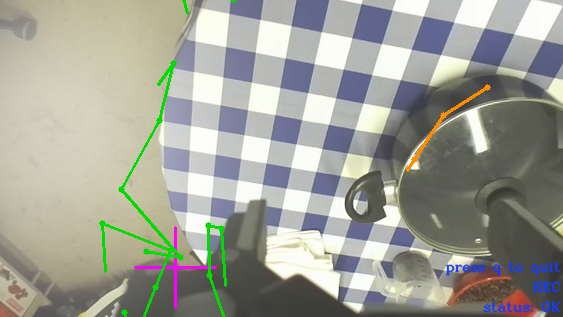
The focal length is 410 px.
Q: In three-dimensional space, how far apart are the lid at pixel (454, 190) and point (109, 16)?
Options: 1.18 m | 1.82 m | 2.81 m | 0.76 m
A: 1.18 m
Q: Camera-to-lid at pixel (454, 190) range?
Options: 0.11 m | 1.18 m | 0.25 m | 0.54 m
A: 0.54 m
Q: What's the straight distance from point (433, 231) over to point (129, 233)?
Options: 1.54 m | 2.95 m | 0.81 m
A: 1.54 m
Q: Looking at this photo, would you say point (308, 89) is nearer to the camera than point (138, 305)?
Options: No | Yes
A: No
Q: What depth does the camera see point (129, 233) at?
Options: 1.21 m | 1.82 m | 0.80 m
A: 1.82 m
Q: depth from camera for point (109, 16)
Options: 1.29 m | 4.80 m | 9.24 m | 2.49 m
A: 1.29 m
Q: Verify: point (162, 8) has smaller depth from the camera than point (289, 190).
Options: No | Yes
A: No
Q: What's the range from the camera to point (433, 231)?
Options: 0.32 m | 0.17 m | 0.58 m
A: 0.58 m
